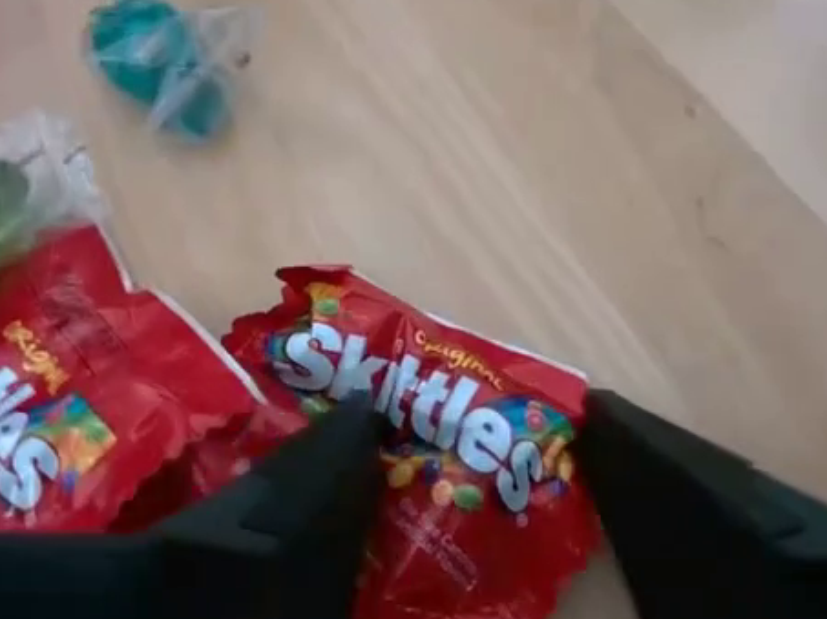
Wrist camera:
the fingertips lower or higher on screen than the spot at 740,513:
higher
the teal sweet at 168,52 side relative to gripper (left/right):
left
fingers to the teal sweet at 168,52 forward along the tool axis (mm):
28
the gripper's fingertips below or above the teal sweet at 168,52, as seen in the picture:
below
